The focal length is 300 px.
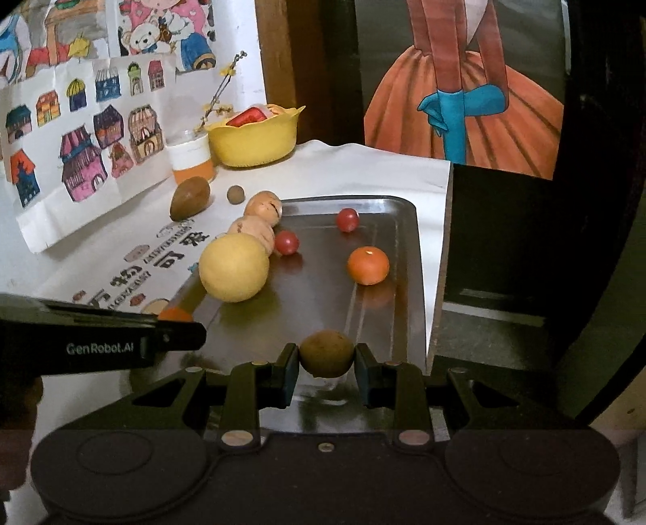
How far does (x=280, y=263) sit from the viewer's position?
0.290 meters

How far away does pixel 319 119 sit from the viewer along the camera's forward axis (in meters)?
0.748

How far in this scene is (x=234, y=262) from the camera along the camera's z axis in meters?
0.220

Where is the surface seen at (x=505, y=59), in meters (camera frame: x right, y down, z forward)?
(0.480, -0.587, 0.542)

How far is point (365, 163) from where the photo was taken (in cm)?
53.1

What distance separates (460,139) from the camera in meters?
0.739

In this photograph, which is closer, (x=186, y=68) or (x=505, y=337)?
(x=186, y=68)

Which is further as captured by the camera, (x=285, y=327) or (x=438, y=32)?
(x=438, y=32)

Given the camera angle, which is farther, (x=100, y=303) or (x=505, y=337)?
(x=505, y=337)

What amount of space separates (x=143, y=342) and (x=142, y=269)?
0.792ft

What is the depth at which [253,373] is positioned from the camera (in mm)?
92

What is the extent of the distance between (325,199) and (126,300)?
261 mm

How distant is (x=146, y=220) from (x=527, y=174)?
3.177 feet

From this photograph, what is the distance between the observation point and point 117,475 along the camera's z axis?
36 mm

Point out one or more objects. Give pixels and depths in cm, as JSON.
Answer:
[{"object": "brownish-green round fruit", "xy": [327, 353], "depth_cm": 13.5}]

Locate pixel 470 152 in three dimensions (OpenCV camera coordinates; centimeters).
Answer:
(41.9, -36.6, 75.0)

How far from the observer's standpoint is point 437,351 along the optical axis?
93.7 centimetres

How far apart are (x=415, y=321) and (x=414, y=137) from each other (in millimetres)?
765
